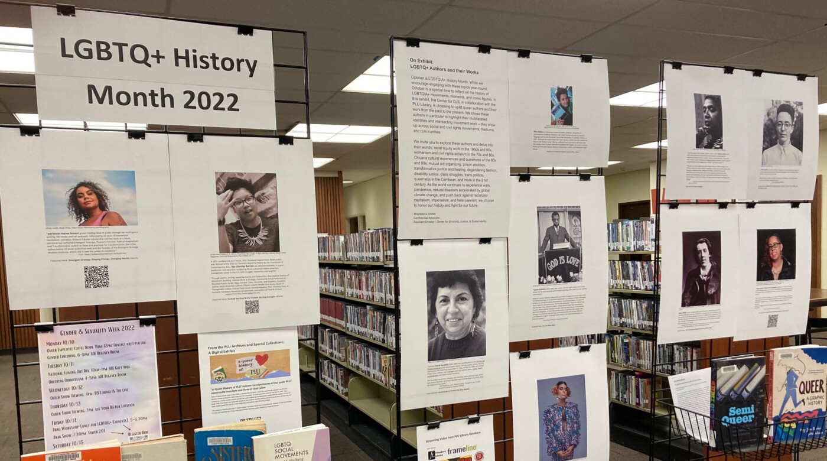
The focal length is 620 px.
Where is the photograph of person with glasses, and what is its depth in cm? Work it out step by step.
Location: (247, 213)
Opposite edges: (243, 173), (250, 252)
Span in the image = sqrt((250 - 243)^2 + (252 - 173)^2) = 79 px
Actual span: about 16.3 cm
Depth = focal length * actual span / span in the image = 620 * 16.3 / 79 = 127.9 cm
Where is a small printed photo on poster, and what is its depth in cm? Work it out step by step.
Location: (89, 198)
Opposite edges: (43, 196), (136, 200)
Span in the image = sqrt((136 - 43)^2 + (200 - 196)^2) = 93 px
Actual span: about 17.8 cm
Depth = focal length * actual span / span in the image = 620 * 17.8 / 93 = 118.7 cm
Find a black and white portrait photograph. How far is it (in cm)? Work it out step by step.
Location: (456, 314)
Opposite edges: (454, 357), (458, 270)
Span in the image = sqrt((458 - 454)^2 + (357 - 270)^2) = 87 px
Actual span: about 19.3 cm
Depth = focal length * actual span / span in the image = 620 * 19.3 / 87 = 137.5 cm
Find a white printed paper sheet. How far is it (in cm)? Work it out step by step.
Location: (452, 142)
Opposite edges: (448, 45), (456, 237)
Span in the image = sqrt((456 - 448)^2 + (237 - 45)^2) = 192 px
Actual span: about 42.1 cm
Depth = focal length * actual span / span in the image = 620 * 42.1 / 192 = 135.9 cm
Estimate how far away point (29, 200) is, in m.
1.16
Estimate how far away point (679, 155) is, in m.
1.52
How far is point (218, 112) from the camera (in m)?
1.27
